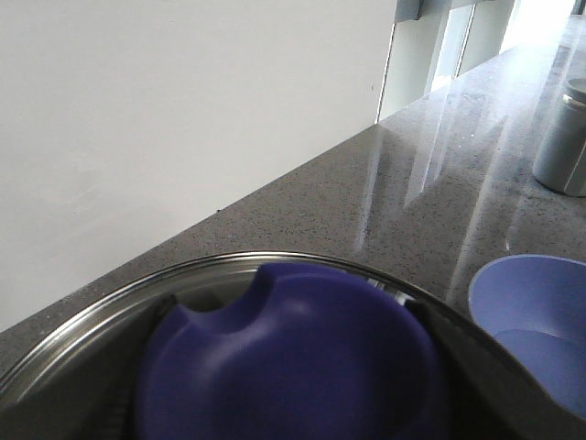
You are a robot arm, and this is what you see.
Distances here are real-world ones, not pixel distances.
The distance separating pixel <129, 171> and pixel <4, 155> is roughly 0.093 meters.
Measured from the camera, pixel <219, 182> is 0.455 meters away.
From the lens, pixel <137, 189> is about 0.371 meters away.
